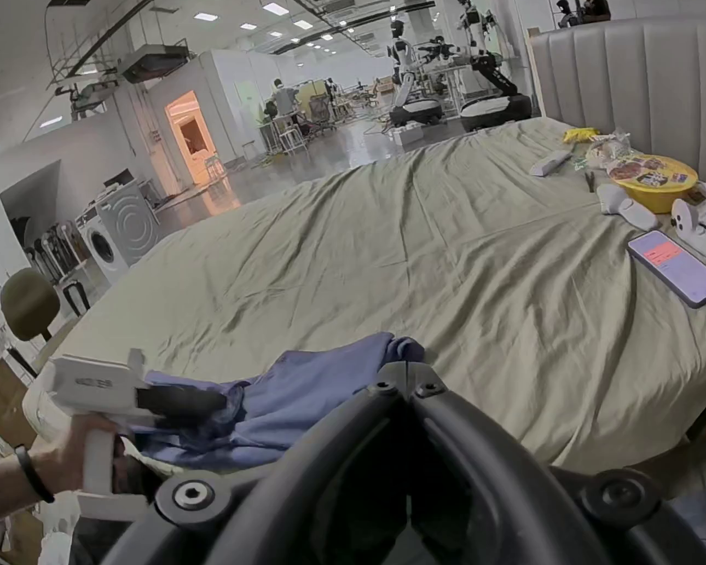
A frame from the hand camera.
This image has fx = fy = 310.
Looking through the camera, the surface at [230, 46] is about 5.983 meters away.
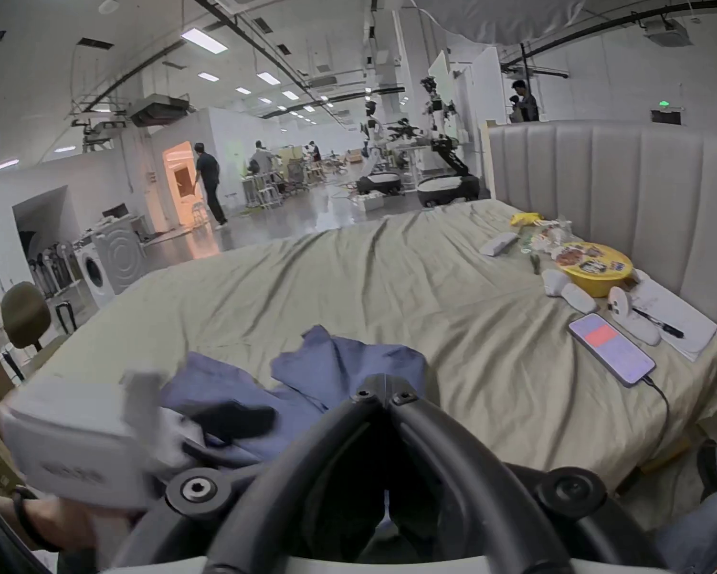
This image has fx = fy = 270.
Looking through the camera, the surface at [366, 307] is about 0.586 meters away.
